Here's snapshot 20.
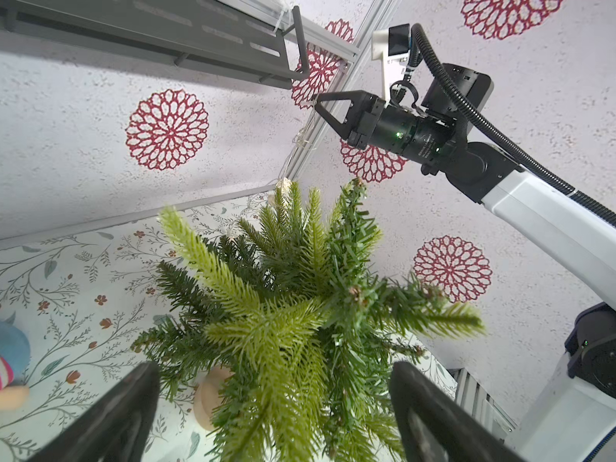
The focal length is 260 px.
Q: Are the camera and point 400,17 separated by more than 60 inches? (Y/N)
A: N
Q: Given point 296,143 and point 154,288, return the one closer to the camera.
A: Point 154,288, I think.
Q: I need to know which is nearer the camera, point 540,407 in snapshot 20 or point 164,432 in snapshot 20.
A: I'd say point 164,432 in snapshot 20.
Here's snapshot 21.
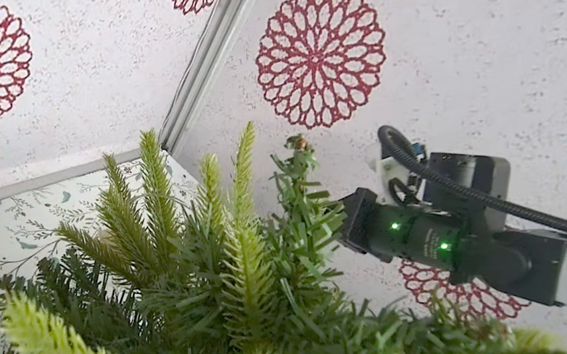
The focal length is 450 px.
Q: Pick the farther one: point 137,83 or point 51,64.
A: I'd go with point 137,83.
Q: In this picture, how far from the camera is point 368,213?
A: Depth: 20.0 inches.
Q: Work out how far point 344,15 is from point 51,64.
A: About 17.9 inches.
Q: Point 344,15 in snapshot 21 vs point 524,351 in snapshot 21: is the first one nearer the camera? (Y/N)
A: N
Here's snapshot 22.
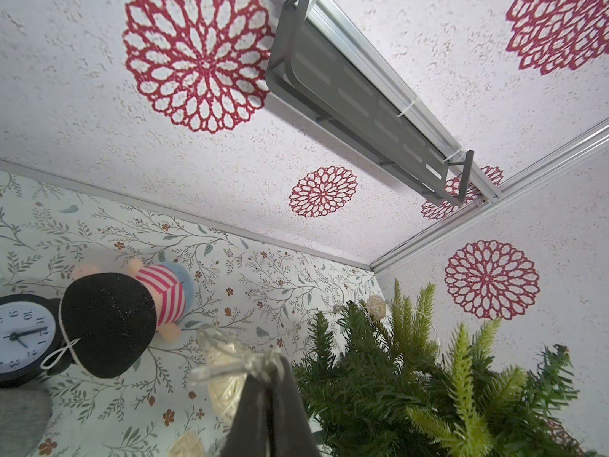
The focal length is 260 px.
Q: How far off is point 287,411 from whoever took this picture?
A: That's 2.6 inches.
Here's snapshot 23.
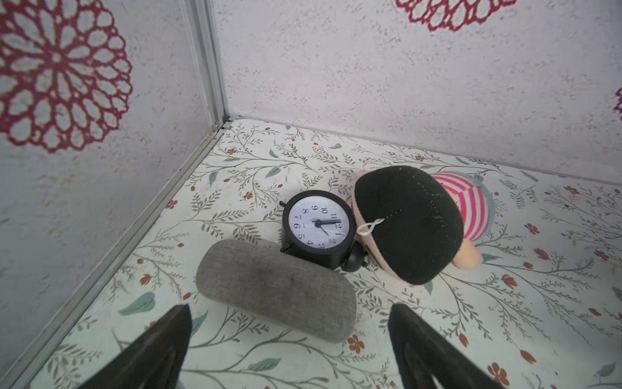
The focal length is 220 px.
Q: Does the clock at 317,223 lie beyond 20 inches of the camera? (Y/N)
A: N
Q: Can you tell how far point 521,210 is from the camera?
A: The camera is 12.4 inches from point 521,210.
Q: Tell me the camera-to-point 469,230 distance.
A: 9.3 inches or so.
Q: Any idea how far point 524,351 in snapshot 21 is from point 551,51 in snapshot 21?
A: Best guess: 23.9 inches.
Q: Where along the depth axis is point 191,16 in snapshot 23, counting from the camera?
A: 13.3 inches or so.
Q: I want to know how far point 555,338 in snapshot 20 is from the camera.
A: The depth is 25.0 inches.
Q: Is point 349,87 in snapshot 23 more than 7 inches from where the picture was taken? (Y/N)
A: Y
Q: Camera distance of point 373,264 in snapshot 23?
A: Roughly 10.2 inches from the viewpoint.
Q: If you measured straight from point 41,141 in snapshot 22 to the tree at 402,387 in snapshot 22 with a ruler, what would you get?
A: Around 23.6 inches, point to point.
